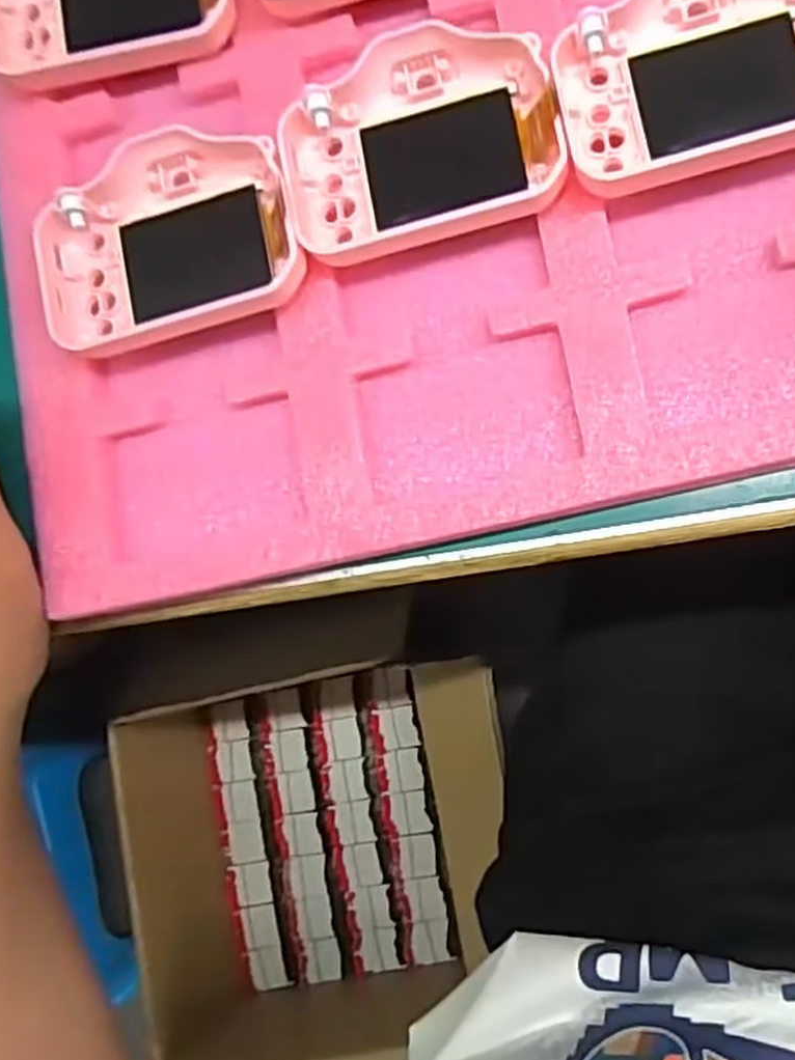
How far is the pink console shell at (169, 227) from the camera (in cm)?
25.4
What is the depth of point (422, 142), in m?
0.237
